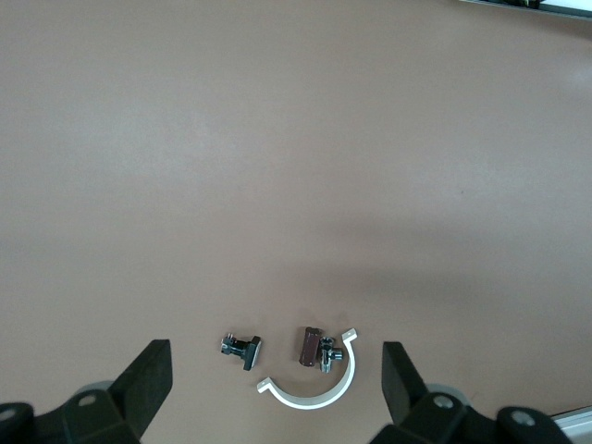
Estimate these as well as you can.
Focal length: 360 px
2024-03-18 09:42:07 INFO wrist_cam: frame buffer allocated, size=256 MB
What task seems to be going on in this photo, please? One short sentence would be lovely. The robot seems to be getting ready to pick up one of the small parts lying on the plain surface.
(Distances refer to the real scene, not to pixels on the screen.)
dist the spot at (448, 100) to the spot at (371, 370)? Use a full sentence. The real-world distance between the spot at (448, 100) and the spot at (371, 370) is approximately 19.4 inches.
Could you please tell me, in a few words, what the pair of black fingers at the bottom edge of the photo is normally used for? Grasping objects
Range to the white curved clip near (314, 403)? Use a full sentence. The z-distance from the camera to the white curved clip near (314, 403) is 24.9 inches.
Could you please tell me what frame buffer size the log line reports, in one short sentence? The log line reports a frame buffer size of 256 MB.
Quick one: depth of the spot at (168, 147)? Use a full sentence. In camera coordinates, the spot at (168, 147) has a depth of 23.0 inches.
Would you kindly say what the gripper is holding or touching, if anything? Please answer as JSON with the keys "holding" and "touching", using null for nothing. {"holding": null, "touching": null}
